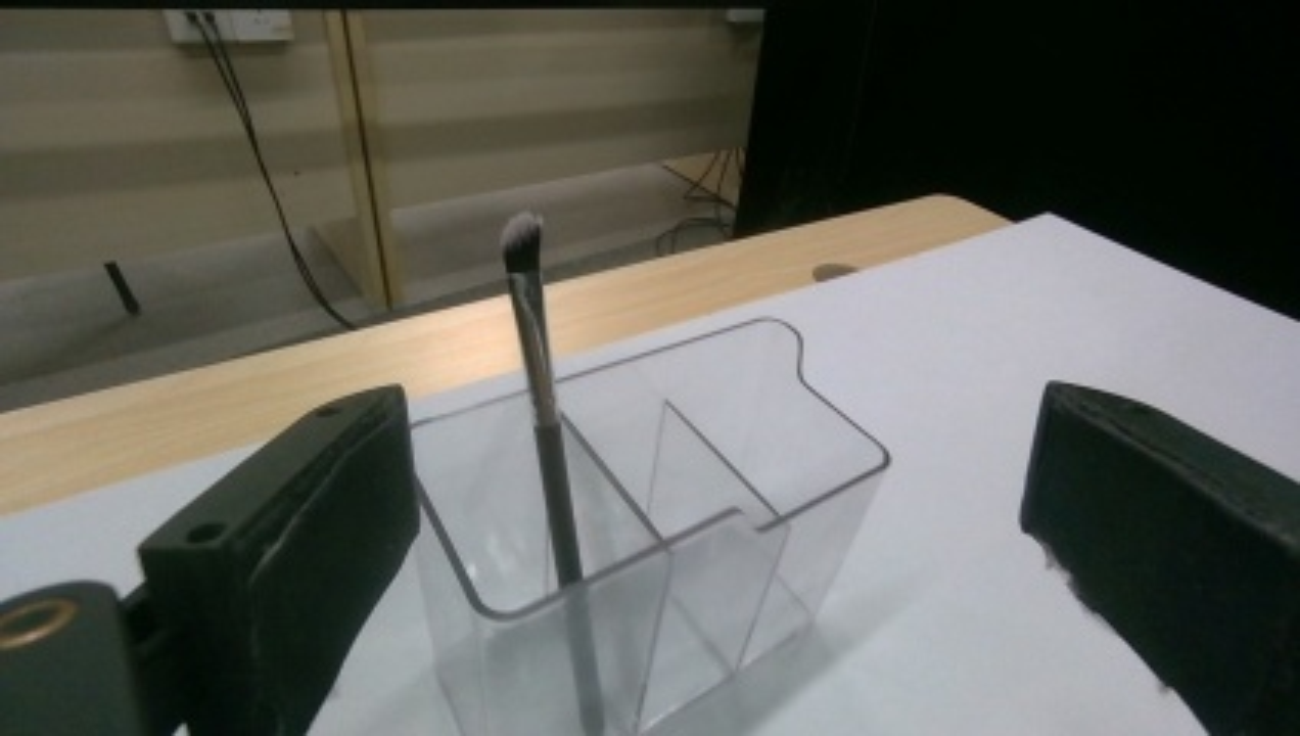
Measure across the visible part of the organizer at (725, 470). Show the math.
Physical span ~ 10.9 cm
Edges: (602, 366), (701, 695)
Apparent span = sqrt((701 - 602)**2 + (695 - 366)**2) = 344 px
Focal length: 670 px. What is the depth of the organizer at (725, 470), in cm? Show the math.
Distance = focal length * physical span / apparent span = 670 * 10.9 / 344 = 21.2 cm
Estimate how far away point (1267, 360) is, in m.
0.43
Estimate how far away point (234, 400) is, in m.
0.34
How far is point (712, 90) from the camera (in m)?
1.79
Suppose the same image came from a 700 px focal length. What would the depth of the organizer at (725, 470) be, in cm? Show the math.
Distance = focal length * physical span / apparent span = 700 * 10.9 / 344 = 22.2 cm
